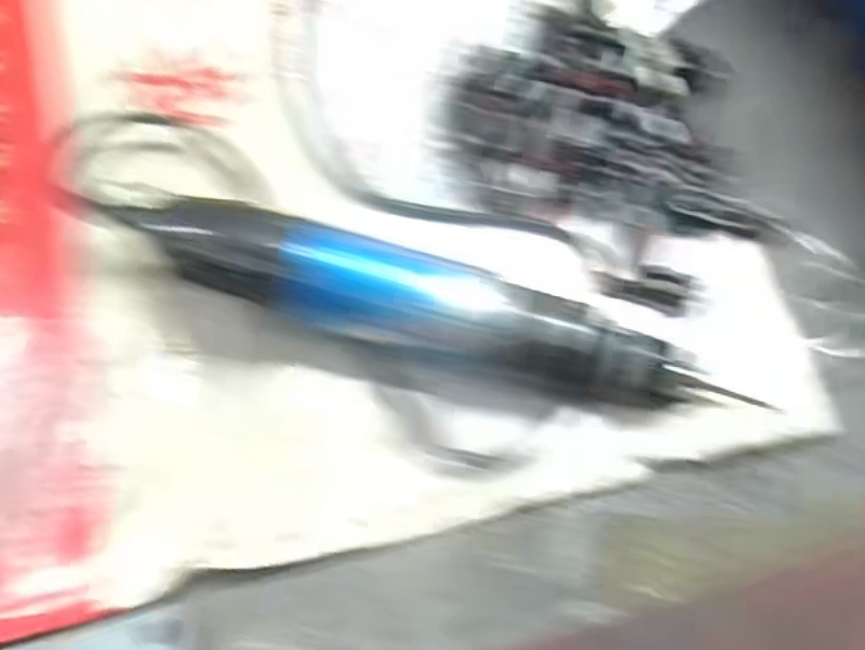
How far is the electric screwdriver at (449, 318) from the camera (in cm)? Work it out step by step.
Edges: (126, 216), (772, 408)
Physical size across the view ≈ 25.9 cm
Apparent size = √((772 − 126)² + (408 − 216)²) = 674 px
Focal length ≈ 810 px
Depth = focal length × physical size ÷ apparent size = 810 × 25.9 ÷ 674 = 31.1 cm
